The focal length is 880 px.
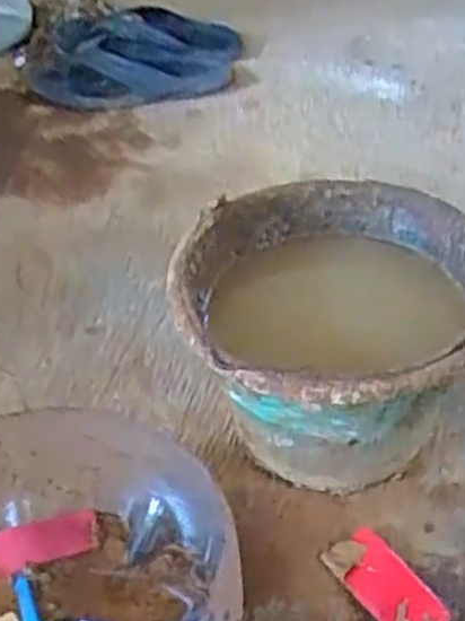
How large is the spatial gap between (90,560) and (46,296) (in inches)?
14.62

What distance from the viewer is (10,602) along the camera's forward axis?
61.6 centimetres

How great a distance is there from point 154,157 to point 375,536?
68.0cm

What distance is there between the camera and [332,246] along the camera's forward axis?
0.748 meters

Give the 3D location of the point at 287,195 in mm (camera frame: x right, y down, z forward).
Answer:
(47, -94, 753)

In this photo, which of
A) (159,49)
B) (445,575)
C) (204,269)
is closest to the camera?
(445,575)

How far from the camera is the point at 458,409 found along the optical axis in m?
0.755

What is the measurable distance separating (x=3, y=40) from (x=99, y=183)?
0.387 metres

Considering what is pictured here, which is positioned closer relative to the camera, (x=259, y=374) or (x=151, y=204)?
(x=259, y=374)

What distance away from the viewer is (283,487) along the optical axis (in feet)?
2.308

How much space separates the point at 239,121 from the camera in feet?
4.075

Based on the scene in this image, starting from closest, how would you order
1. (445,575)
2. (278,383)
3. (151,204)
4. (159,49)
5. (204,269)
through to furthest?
1. (278,383)
2. (445,575)
3. (204,269)
4. (151,204)
5. (159,49)

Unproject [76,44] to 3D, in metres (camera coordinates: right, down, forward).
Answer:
(-0.211, -0.361, 1.312)

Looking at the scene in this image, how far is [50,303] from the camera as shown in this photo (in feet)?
3.061

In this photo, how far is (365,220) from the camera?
75.8 cm

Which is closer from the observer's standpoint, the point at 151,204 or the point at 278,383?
the point at 278,383

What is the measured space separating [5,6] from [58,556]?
0.932 metres

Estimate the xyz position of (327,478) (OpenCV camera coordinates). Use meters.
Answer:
(0.075, 0.132, 0.687)

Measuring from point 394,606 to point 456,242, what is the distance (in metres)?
0.292

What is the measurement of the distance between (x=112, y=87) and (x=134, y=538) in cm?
74.7

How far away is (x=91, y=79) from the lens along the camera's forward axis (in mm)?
1257

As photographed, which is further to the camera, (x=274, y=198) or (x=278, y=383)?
(x=274, y=198)

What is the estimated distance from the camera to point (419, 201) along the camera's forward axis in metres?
0.739
